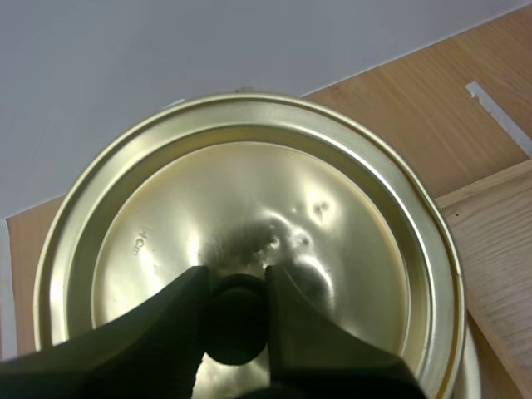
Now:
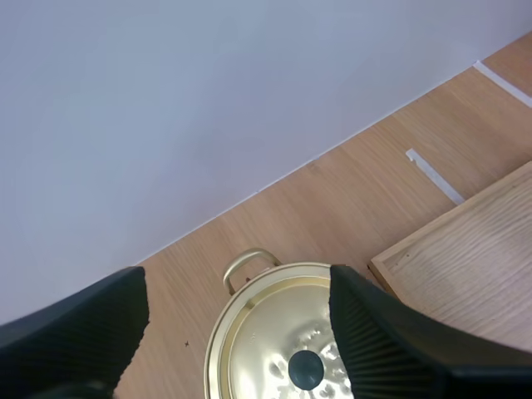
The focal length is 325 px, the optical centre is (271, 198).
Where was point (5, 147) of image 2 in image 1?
out of view
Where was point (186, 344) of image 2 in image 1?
hidden
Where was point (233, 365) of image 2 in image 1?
hidden
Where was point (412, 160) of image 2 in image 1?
[474, 95]
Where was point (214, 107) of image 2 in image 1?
out of view
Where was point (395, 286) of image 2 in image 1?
hidden
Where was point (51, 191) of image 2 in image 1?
out of view
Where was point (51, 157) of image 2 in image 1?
out of view
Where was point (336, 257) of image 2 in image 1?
hidden
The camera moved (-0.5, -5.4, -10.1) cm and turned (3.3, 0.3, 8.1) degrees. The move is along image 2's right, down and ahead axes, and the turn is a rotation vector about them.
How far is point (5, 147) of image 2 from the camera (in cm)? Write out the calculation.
Same point in image 1: out of view, so can't triangulate
Depth ≈ 20.6 cm
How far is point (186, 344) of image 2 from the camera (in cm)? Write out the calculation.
Same point in image 1: hidden, so can't triangulate
Depth ≈ 35.1 cm
